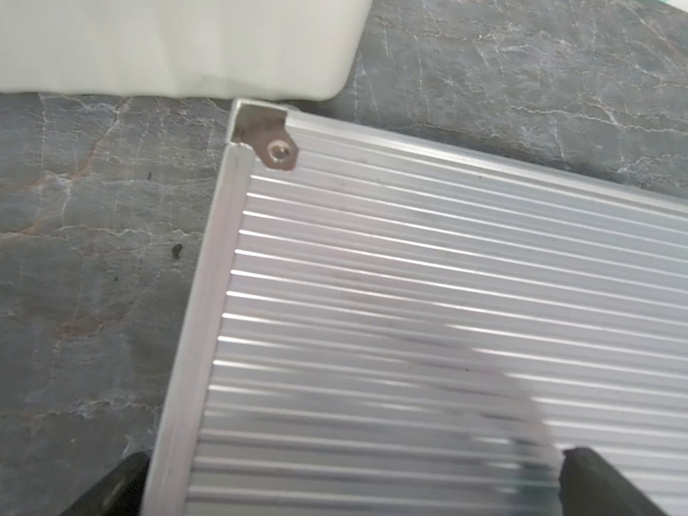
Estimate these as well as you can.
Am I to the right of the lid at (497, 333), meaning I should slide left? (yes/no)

No

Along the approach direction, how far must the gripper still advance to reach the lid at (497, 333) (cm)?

3.4 centimetres

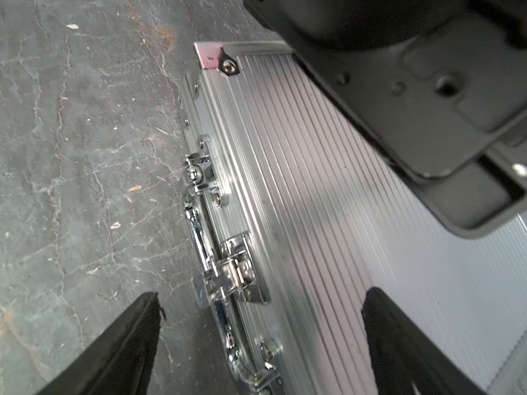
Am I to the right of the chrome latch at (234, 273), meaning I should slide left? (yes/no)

Yes

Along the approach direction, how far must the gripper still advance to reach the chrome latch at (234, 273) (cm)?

2.1 centimetres

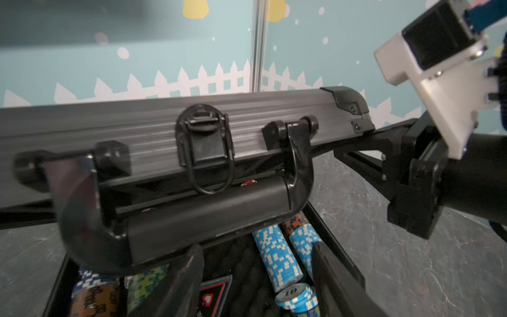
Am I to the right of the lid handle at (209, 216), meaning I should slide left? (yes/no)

Yes

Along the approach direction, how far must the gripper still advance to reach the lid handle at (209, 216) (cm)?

0.9 centimetres

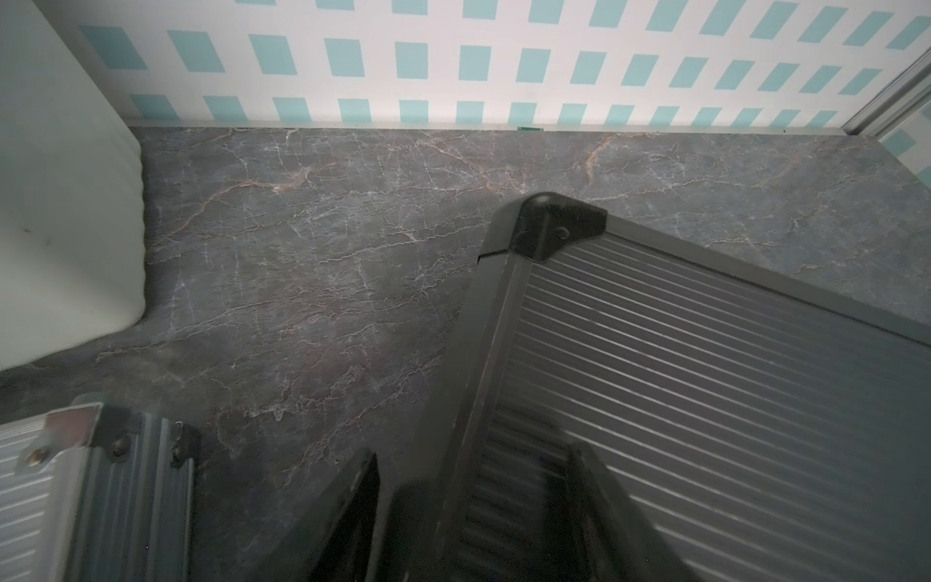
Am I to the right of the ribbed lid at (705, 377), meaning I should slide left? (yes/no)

No

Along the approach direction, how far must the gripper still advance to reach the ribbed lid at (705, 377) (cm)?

3.4 centimetres

